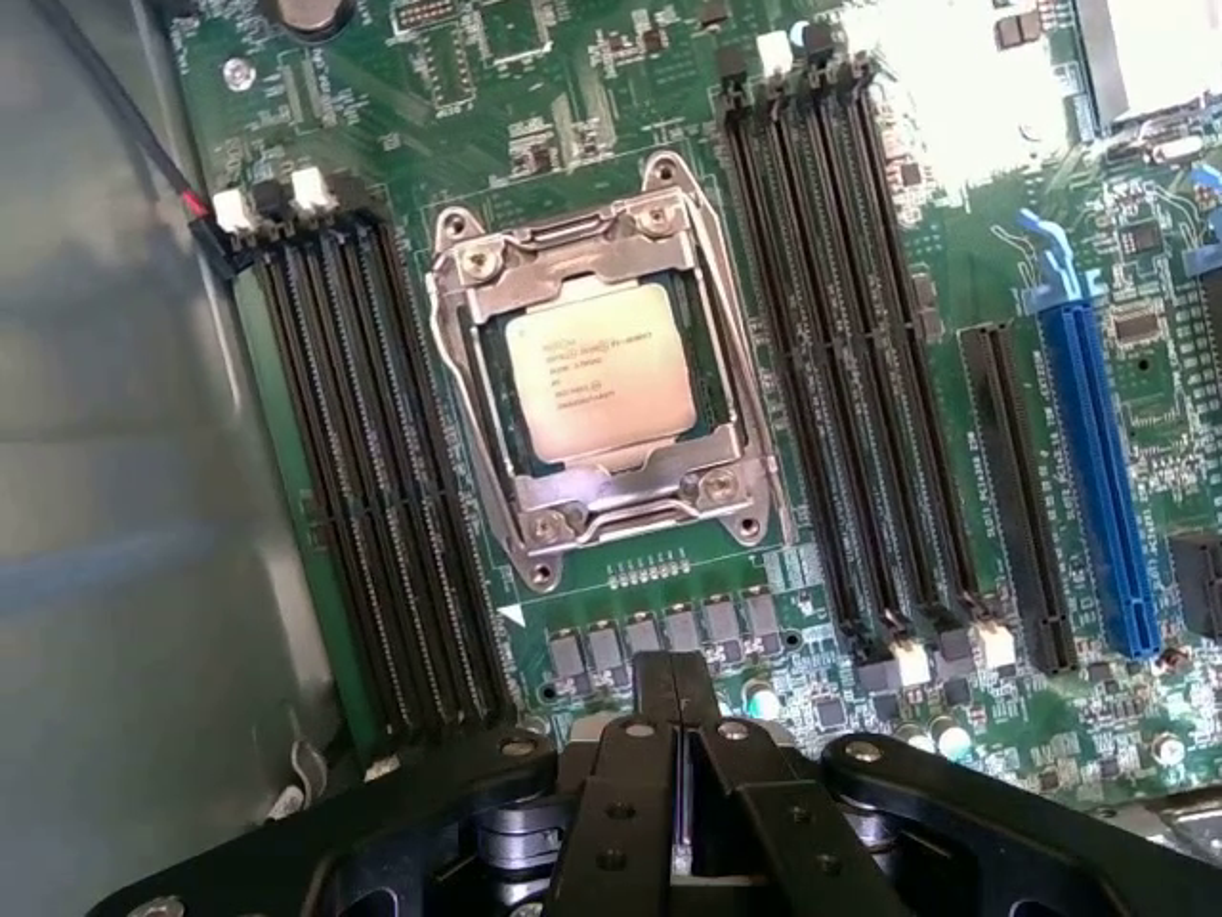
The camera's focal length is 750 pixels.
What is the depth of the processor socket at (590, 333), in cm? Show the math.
Actual size ~ 8.2 cm
Edges: (563, 216), (636, 533)
Apparent size = sqrt((636 - 563)**2 + (533 - 216)**2) = 325 px
Distance from the camera = focal length * actual size / apparent size = 750 * 8.2 / 325 = 18.9 cm
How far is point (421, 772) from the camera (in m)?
0.095
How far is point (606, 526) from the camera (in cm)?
19.3
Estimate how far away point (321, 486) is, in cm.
19.9
